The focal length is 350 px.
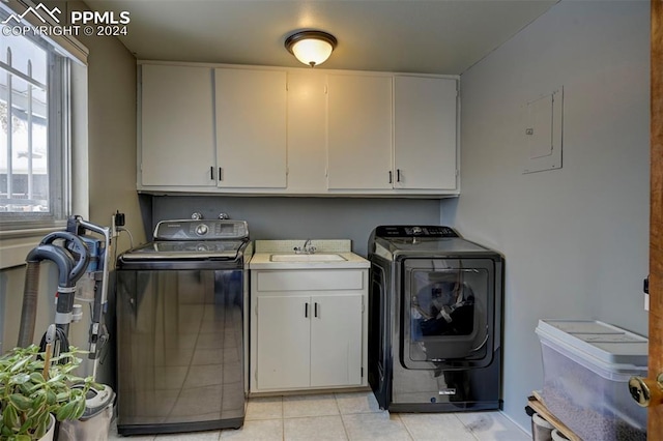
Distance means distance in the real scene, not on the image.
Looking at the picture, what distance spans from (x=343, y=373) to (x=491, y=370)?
94 cm

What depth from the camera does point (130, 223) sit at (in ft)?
7.59

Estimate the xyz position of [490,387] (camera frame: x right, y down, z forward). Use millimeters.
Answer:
(988, 1040, 2199)

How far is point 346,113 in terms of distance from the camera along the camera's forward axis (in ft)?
8.55

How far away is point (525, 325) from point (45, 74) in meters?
2.73

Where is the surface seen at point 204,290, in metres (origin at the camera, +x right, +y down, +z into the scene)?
(-0.70, 0.39, 1.96)

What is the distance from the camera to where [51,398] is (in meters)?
0.92

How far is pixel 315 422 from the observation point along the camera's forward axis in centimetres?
211

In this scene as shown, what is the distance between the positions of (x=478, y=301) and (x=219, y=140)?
203 centimetres

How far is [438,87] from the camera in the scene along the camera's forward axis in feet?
8.80

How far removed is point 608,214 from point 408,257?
1.00 meters

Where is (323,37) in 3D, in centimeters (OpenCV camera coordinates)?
(-4, -105, 204)

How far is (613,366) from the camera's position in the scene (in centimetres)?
113

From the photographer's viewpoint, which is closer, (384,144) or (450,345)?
(450,345)

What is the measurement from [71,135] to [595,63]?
244 cm

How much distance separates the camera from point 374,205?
3023 mm

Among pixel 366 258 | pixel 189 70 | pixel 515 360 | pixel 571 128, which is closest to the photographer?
pixel 571 128

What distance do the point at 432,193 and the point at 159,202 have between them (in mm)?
2134

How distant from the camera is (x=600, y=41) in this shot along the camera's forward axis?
4.99 ft

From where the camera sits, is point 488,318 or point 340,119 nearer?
point 488,318

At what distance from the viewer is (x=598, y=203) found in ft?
5.03

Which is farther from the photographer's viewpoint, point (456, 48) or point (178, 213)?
point (178, 213)

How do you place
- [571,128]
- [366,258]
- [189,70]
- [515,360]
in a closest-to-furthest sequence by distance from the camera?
[571,128], [515,360], [189,70], [366,258]
